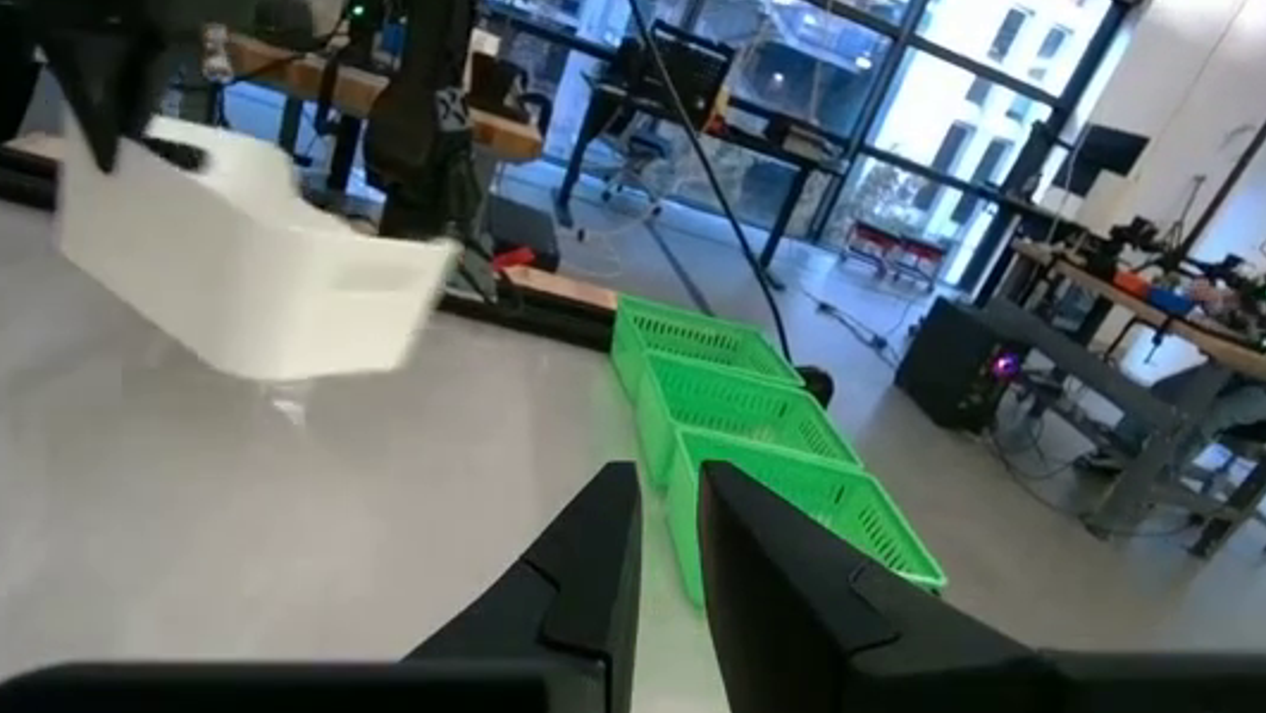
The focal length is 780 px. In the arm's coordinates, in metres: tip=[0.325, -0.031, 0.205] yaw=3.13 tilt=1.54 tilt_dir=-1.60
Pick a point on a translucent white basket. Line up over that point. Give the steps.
Translucent white basket: at (251, 258)
Spot straight below the gripper: below the picture
Gap right in the picture ≈ -0.163 m
Gap up in the picture ≈ 0.270 m
Picture right, in the arm's axes = (cos(yaw), sin(yaw)) = (cos(3.13), sin(3.13)) = (-1.000, 0.012)
Picture up, in the arm's axes = (-sin(yaw), cos(yaw)) = (-0.012, -1.000)
Move = gap right × picture right + gap up × picture up = -0.163 × (-1.000, 0.012) + 0.270 × (-0.012, -1.000) = (0.160, -0.272) m
Goal = tip + move = (0.325, -0.031) + (0.160, -0.272) = (0.485, -0.303) m
Length of the move = √(0.160² + (-0.272)²) = 0.316 m
Already lined up (within 0.02 m)? 0.316 ≥ 0.02, so no
